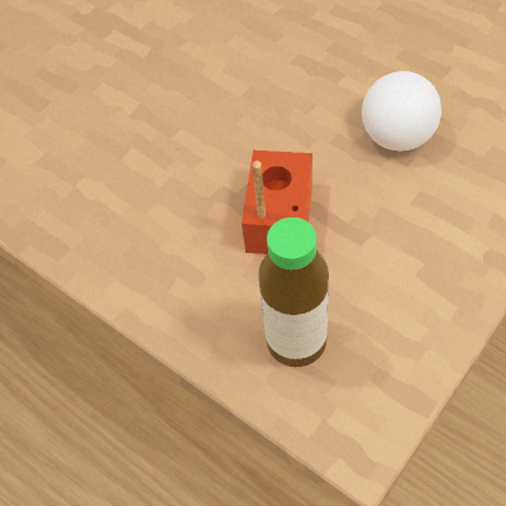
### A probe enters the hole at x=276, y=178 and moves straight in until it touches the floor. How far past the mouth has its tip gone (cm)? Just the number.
2

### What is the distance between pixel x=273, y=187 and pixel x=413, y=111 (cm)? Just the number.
13

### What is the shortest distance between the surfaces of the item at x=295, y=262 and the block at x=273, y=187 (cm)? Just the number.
5

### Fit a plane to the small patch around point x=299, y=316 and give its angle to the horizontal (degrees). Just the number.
90

